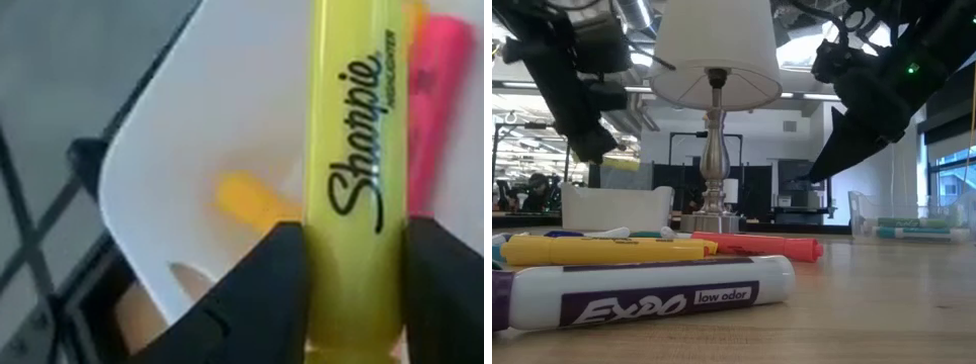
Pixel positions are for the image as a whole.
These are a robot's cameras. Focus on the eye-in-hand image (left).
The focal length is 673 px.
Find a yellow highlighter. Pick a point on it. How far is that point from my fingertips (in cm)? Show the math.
Where the fingertips would meet: at (337, 243), depth ≈ 11.0 cm
Yellow highlighter: at (356, 102), depth ≈ 10.0 cm
Ahead = object depth - fingertip depth = 10.0 - 11.0 = -1.0 cm
Right of the fingertips ≈ 0.2 cm
Down from the fingertips ≈ -2.3 cm
Straight-line distance = √(ahead² + right² + down²) = √((-1.0)² + 0.2² + (-2.3)²) = 2.5 cm
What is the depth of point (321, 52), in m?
0.104
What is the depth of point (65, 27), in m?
2.171
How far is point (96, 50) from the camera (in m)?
2.008
